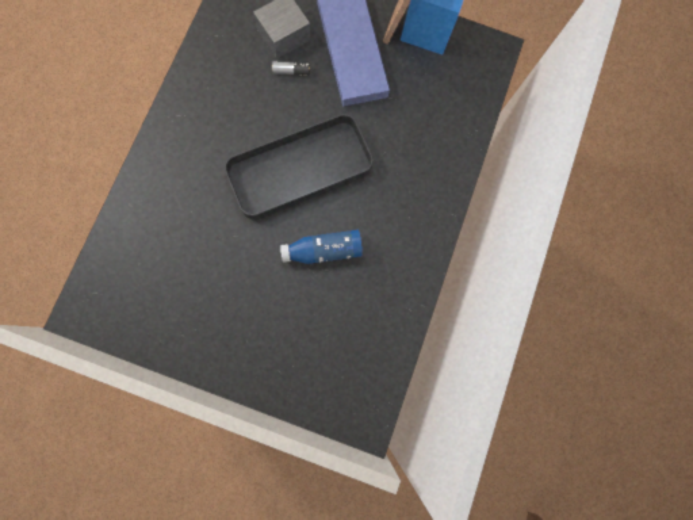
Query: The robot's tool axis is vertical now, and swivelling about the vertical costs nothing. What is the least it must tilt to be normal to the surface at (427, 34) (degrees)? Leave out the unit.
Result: 90
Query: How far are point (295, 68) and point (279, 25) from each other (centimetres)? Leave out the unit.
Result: 8.1
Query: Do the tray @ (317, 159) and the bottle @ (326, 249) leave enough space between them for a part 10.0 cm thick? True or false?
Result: False.
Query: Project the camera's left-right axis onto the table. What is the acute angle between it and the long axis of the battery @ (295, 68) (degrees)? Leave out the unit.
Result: 2
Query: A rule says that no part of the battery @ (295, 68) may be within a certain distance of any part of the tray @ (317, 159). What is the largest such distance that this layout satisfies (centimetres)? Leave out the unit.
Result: 11.0
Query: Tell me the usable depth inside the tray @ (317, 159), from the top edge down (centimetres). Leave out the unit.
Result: 3.2
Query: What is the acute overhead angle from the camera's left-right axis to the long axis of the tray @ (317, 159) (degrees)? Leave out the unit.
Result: 23
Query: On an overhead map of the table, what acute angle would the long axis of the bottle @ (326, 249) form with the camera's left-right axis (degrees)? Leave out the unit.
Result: 9
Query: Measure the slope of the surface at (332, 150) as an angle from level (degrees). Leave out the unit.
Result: 0
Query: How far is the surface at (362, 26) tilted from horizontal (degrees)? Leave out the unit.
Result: 0
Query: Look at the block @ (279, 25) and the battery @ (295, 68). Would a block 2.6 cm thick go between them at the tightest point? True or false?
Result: False.
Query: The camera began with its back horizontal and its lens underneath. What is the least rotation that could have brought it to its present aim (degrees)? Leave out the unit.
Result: 10
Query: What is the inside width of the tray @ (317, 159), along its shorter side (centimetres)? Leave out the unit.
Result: 11.4
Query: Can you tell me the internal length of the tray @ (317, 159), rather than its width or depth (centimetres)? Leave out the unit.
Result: 25.2
